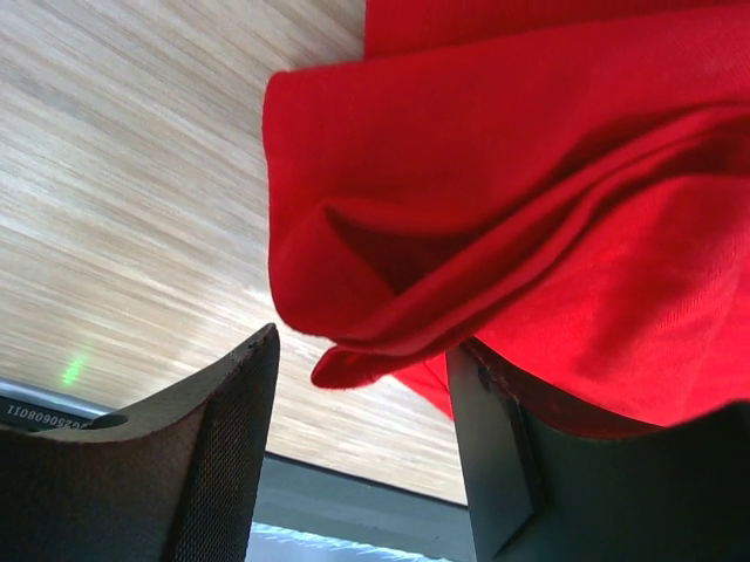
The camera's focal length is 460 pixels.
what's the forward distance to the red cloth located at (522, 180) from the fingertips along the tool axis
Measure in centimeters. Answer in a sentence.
The forward offset of the red cloth located at (522, 180) from the gripper's fingertips along the tool axis is 0.9 cm.
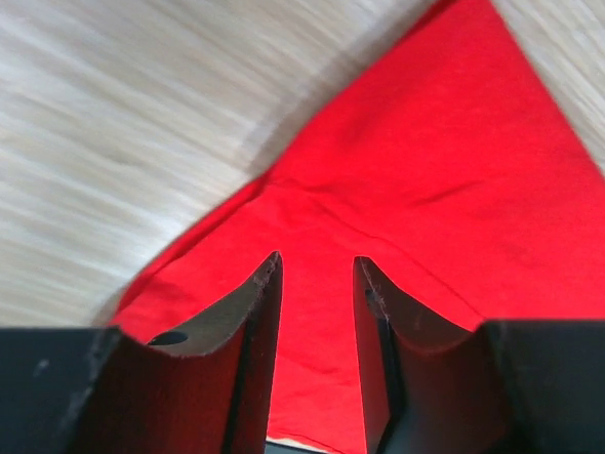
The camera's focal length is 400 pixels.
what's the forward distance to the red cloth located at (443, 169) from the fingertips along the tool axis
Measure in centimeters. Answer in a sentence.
The forward offset of the red cloth located at (443, 169) from the gripper's fingertips along the tool axis is 6.9 cm.
